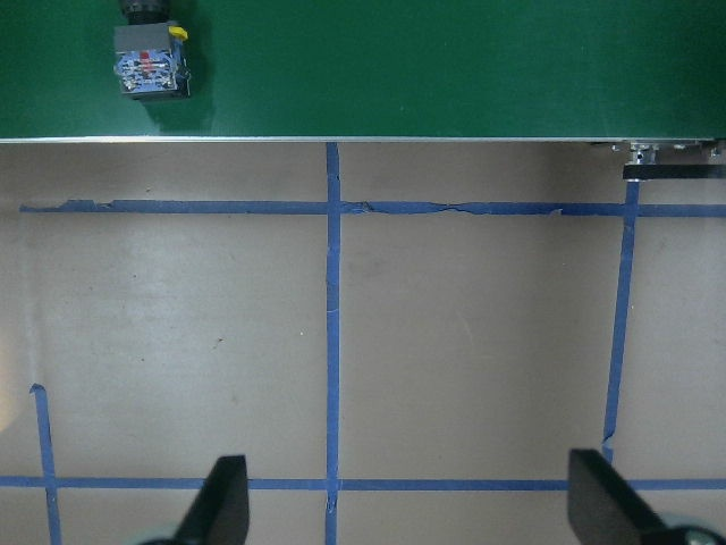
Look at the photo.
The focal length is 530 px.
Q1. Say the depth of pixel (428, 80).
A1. 13.2 in.

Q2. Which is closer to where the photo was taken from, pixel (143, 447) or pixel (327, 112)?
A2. Pixel (327, 112).

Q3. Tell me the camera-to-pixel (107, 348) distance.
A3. 17.3 in.

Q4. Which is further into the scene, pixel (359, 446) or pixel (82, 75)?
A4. Pixel (359, 446).

